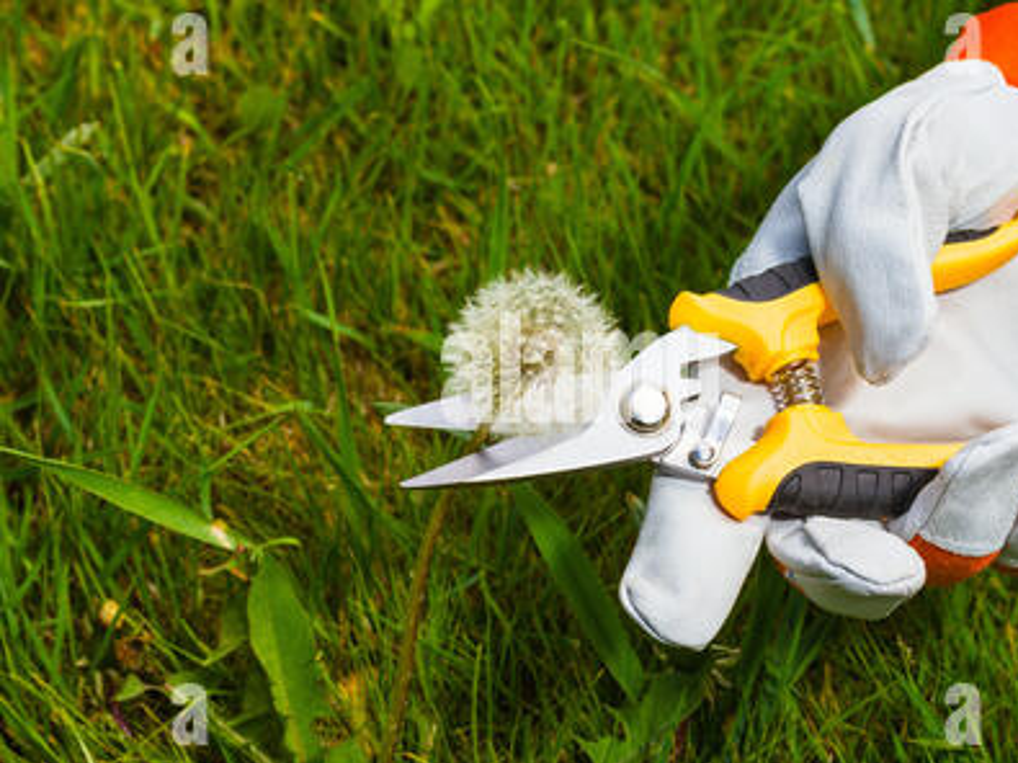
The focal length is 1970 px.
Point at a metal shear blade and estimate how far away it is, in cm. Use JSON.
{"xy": [596, 434], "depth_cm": 52.3}
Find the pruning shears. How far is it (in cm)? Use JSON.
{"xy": [753, 403], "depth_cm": 53.7}
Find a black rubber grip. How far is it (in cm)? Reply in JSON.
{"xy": [864, 488], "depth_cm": 52.7}
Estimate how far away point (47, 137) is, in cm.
72.3
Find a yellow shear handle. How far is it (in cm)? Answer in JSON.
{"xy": [864, 473], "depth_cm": 52.7}
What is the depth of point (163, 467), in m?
0.65
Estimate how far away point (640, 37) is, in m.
0.75
